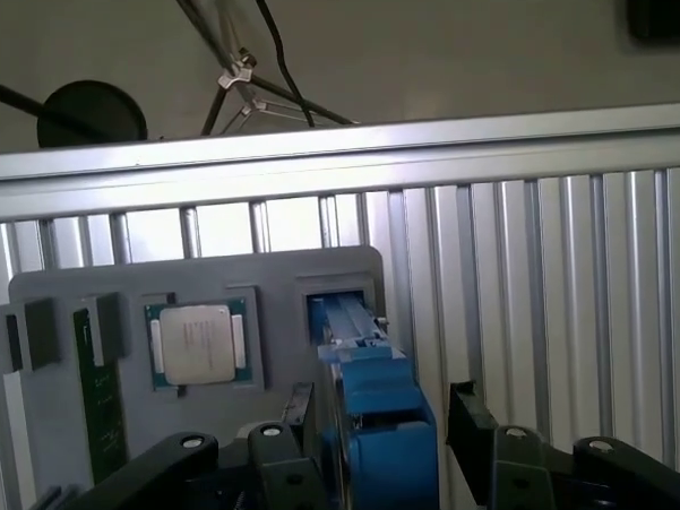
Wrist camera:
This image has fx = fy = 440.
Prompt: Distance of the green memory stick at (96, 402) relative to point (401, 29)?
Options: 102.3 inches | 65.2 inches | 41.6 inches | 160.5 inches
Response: 41.6 inches

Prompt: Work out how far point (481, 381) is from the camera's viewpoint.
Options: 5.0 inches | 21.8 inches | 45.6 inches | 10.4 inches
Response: 10.4 inches

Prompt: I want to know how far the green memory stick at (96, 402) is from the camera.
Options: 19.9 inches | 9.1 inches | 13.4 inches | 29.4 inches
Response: 9.1 inches

